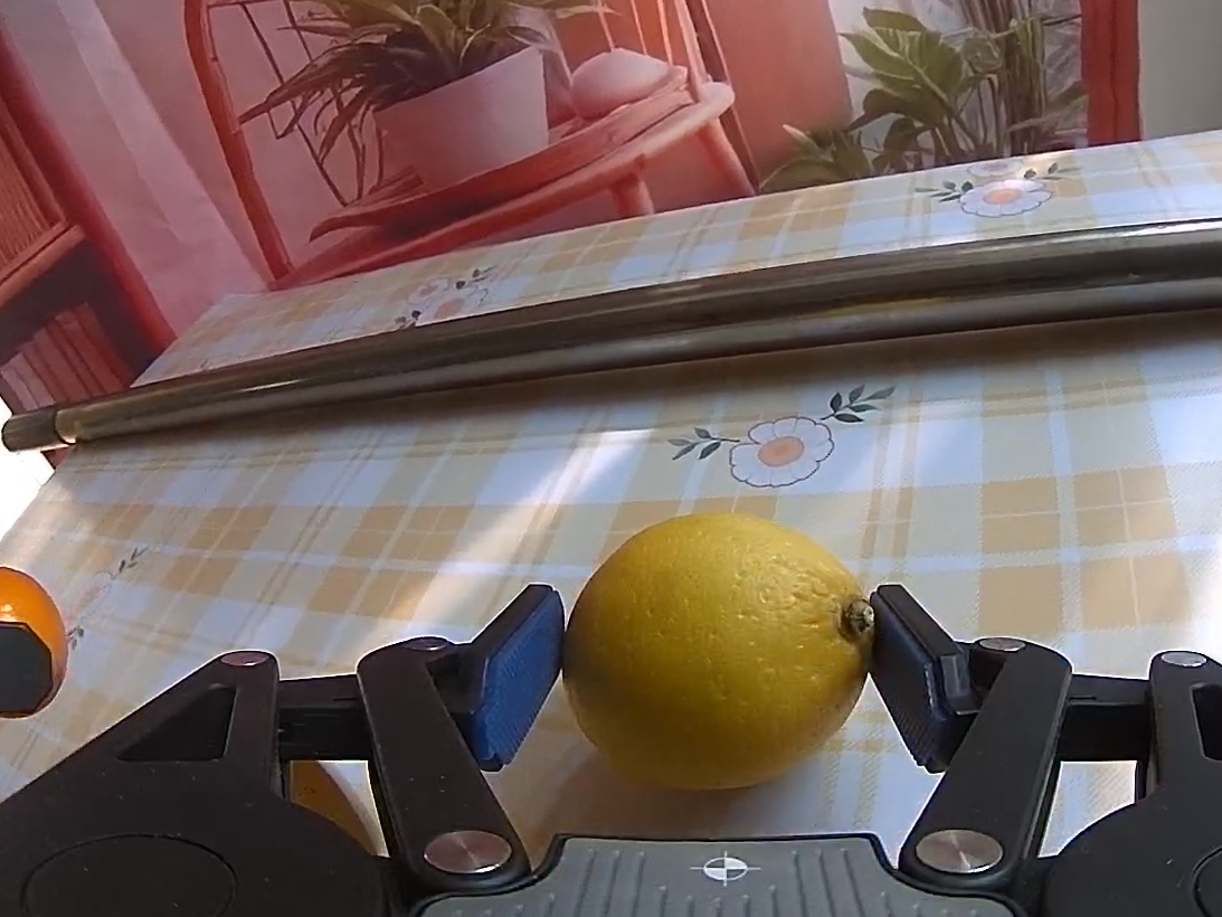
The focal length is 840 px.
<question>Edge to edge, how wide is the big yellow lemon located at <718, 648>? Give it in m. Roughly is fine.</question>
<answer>0.05 m.</answer>
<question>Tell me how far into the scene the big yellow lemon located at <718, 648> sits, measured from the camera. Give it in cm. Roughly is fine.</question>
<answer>12 cm.</answer>
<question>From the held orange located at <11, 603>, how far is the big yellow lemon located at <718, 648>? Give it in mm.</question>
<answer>146 mm.</answer>
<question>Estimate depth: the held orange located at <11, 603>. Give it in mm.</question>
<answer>123 mm.</answer>
